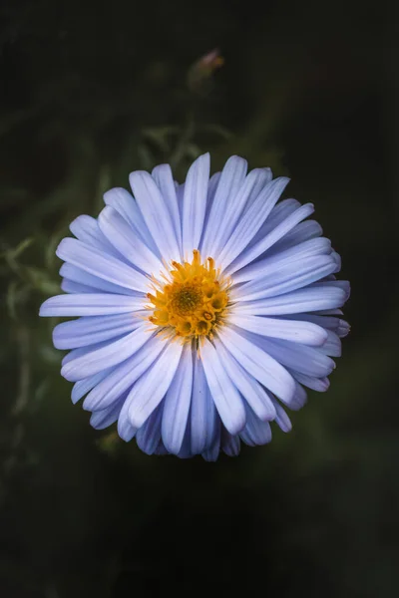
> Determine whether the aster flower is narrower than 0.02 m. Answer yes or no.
no
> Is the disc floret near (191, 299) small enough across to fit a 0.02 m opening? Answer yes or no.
yes
